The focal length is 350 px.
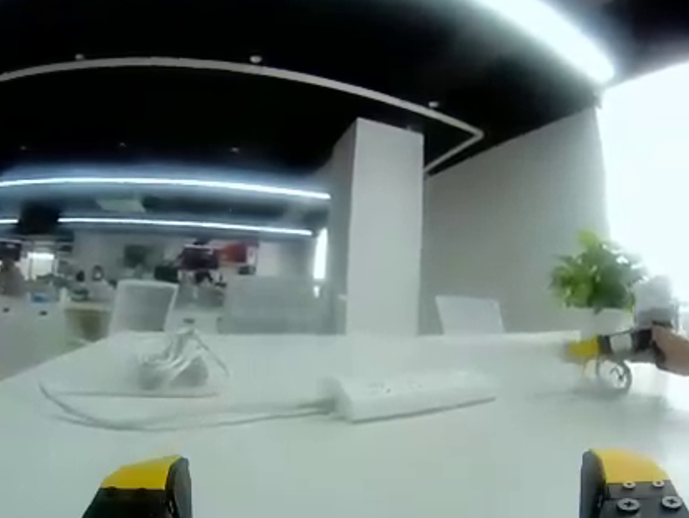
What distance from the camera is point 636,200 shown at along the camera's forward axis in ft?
6.059

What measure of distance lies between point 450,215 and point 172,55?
11.279 feet

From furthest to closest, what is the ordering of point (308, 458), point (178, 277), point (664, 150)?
point (178, 277) → point (664, 150) → point (308, 458)

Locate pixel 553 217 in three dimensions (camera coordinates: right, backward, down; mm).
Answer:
(1746, -2592, -394)

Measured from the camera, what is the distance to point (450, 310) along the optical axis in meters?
1.634

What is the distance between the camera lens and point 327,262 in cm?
358.1

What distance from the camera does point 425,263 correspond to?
14.846 ft

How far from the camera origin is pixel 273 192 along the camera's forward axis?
16.531 feet

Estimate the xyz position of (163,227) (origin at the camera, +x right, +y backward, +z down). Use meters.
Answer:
(-2.733, -4.824, -0.532)

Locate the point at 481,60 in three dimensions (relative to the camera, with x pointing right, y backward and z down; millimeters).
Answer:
(1009, -2278, -1575)

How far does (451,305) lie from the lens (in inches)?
65.20

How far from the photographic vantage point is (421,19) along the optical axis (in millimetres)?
1980

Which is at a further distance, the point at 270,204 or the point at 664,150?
the point at 270,204

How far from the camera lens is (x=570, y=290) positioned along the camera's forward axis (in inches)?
37.85

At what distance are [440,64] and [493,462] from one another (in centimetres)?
285.4

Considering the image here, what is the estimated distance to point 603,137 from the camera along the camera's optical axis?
2095 mm

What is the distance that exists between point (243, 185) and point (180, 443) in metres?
4.913

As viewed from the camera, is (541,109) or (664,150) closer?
(664,150)

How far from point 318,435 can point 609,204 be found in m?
2.719

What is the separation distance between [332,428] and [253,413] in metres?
0.083

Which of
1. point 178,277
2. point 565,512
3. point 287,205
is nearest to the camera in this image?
point 565,512

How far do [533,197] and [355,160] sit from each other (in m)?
1.661

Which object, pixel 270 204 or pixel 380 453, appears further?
pixel 270 204
